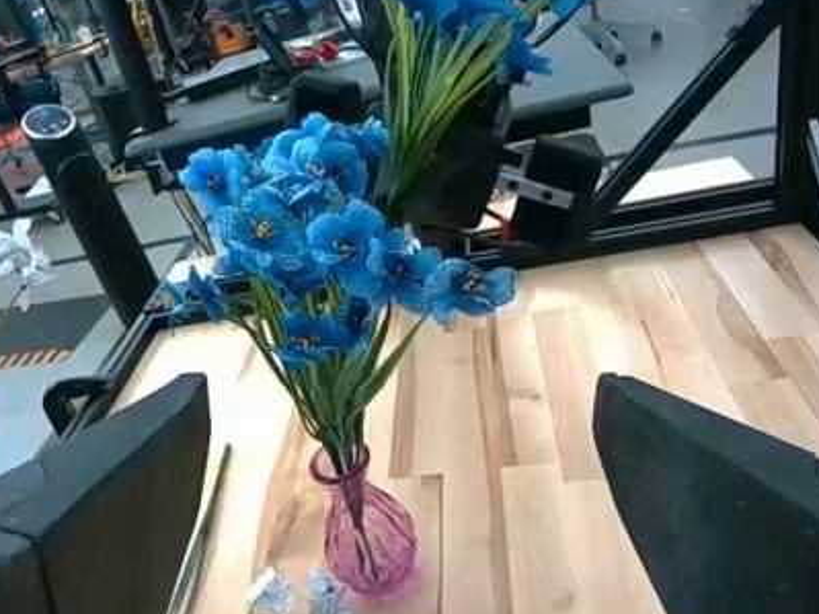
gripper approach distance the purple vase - 9in
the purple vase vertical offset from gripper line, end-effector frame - 9in down
